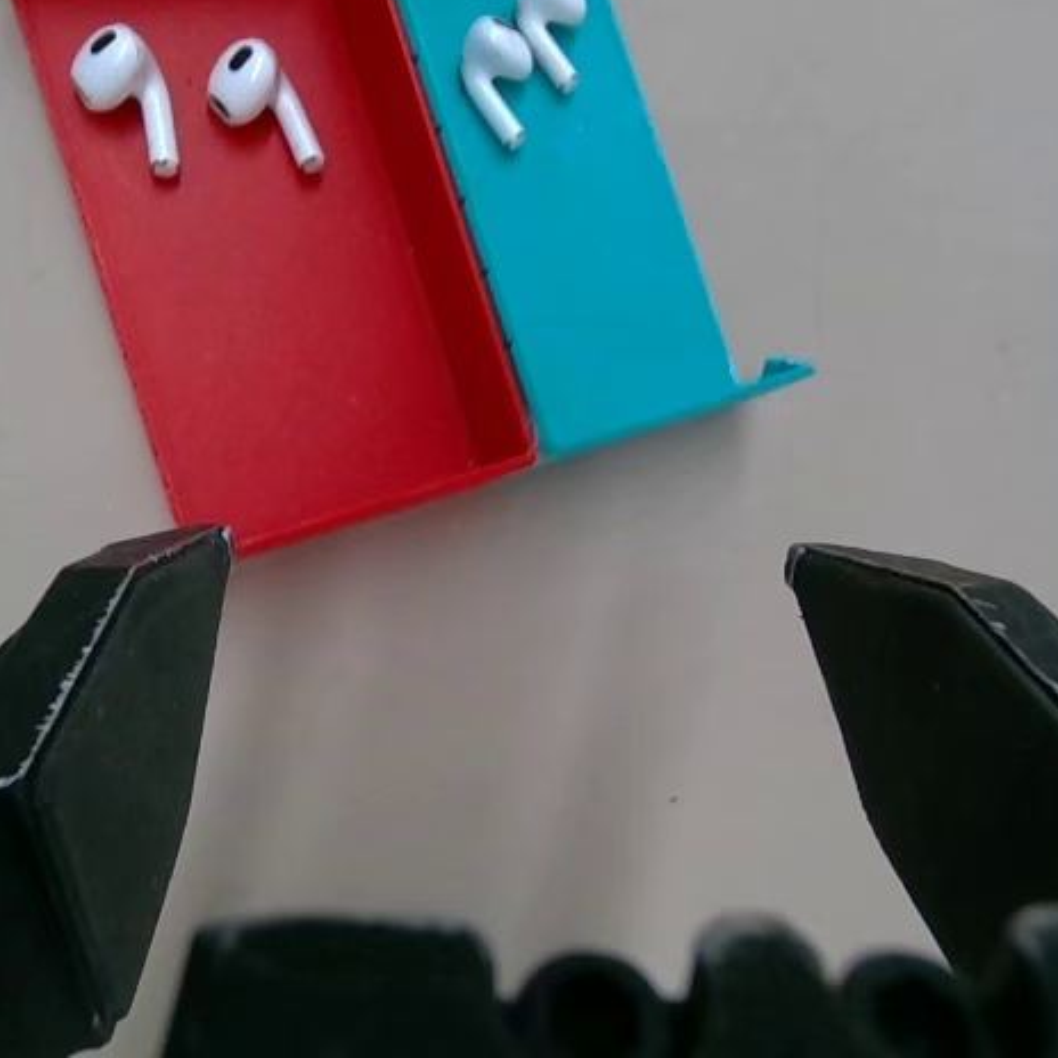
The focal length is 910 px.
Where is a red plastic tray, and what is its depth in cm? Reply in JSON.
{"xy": [311, 334], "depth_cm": 20.1}
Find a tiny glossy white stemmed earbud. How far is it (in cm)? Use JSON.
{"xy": [112, 71], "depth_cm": 18.3}
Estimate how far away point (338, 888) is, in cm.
18.9
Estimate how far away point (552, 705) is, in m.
0.207
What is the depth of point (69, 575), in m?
0.074
